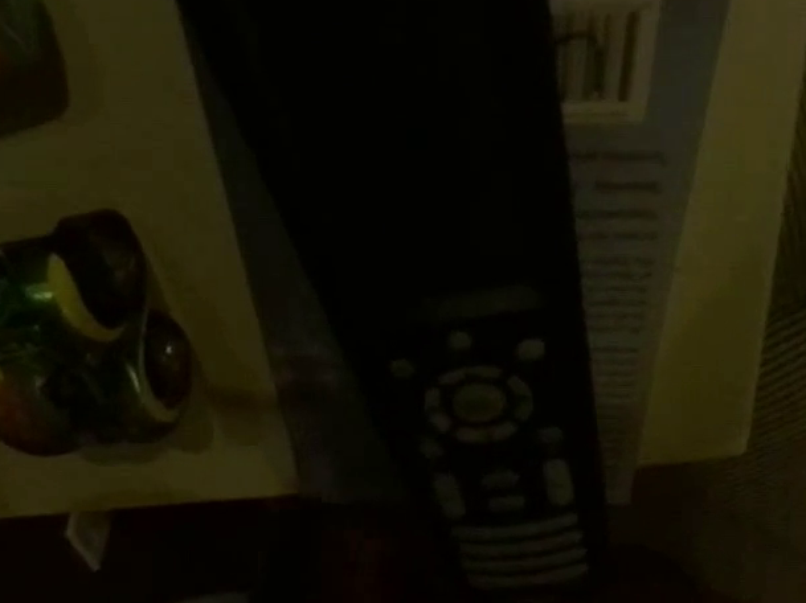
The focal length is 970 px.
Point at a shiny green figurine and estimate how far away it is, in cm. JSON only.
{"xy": [36, 336], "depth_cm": 23.7}
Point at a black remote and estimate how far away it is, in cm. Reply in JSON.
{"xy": [473, 336], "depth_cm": 21.3}
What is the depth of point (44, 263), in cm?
24.3
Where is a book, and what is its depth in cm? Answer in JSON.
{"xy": [651, 217], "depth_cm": 22.0}
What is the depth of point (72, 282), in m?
0.245
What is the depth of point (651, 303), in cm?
24.1
